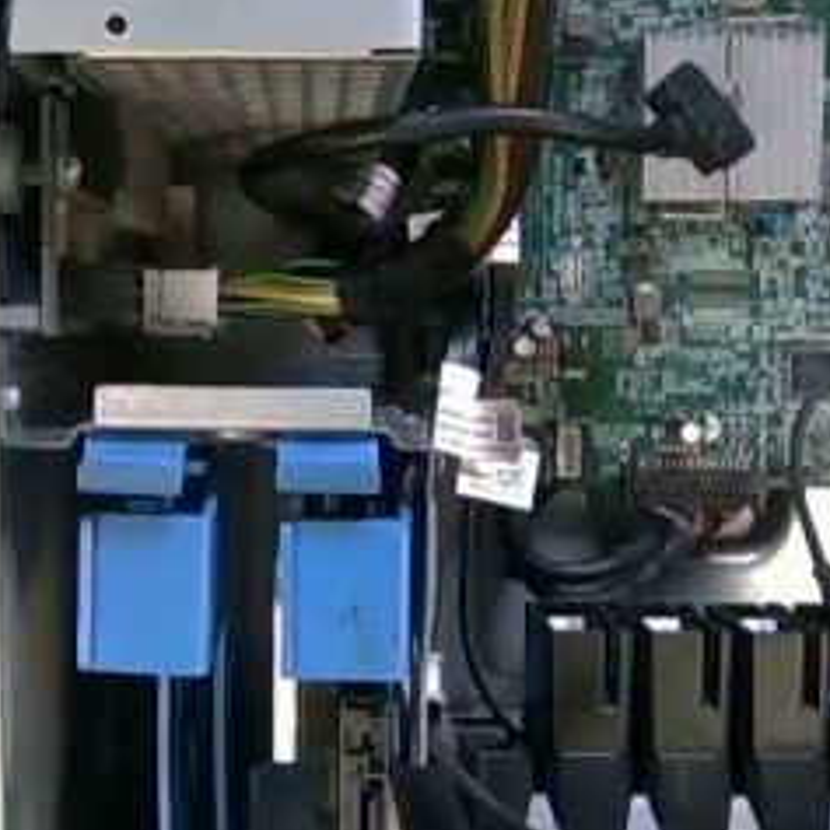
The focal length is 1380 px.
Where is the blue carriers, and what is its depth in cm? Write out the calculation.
Location: (344, 597)
Opposite edges: (343, 443), (349, 681)
Size in pixels = √((349 - 343)² + (681 - 443)²) = 238 px
True size ≈ 3.9 cm
Depth = focal length · true size / size in pixels = 1380 · 3.9 / 238 = 22.6 cm
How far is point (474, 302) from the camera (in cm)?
30.6
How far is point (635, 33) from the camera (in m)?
0.35
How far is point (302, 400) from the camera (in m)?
0.22
